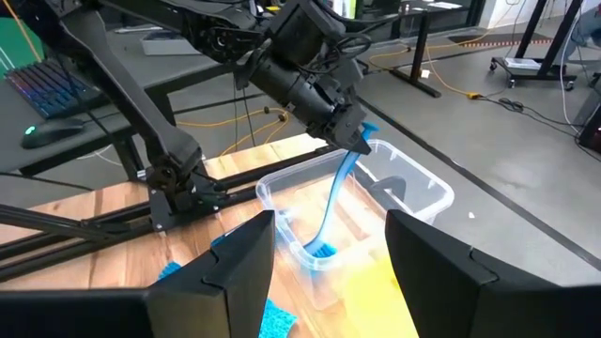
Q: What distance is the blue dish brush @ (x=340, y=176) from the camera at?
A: about 50.0 cm
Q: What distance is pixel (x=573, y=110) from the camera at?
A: about 264.5 cm
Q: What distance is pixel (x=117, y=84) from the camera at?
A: about 45.2 cm
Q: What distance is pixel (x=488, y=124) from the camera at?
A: about 251.0 cm
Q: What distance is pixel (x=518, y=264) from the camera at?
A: about 147.8 cm
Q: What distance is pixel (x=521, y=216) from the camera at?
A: about 171.8 cm
